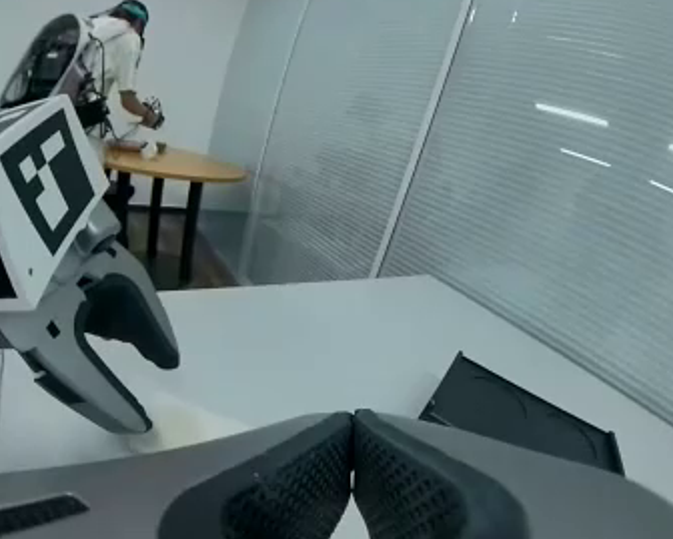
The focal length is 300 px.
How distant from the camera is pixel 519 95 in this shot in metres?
0.73

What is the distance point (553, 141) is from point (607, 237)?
29.9 cm

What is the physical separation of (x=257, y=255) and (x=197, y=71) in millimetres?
1900

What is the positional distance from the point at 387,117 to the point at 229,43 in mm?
2254

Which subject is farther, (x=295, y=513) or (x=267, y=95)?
(x=267, y=95)

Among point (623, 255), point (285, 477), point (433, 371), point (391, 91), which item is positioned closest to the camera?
point (285, 477)

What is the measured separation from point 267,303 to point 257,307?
26 mm

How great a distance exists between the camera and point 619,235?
570 millimetres

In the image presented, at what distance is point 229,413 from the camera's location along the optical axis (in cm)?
29.9

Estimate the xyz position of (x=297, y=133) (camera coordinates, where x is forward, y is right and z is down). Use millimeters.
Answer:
(1561, -219, -745)

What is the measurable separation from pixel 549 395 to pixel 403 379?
0.32 meters

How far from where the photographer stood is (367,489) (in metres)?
0.10

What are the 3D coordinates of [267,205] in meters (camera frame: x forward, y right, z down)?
(1.806, -0.425, -0.391)

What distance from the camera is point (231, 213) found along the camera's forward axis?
221.0 cm

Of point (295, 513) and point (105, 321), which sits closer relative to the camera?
point (295, 513)

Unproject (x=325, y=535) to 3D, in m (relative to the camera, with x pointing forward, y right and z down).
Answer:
(0.089, -0.005, 0.095)

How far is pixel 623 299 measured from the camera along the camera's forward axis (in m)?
0.57

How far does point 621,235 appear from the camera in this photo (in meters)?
0.57

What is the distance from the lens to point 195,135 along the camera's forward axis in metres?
2.55

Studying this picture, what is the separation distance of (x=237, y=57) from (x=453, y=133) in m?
2.31

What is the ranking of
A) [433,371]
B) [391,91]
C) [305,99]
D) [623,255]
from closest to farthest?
[433,371] < [623,255] < [391,91] < [305,99]

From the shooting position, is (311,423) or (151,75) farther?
(151,75)

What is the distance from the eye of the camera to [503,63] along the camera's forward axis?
2.449 ft
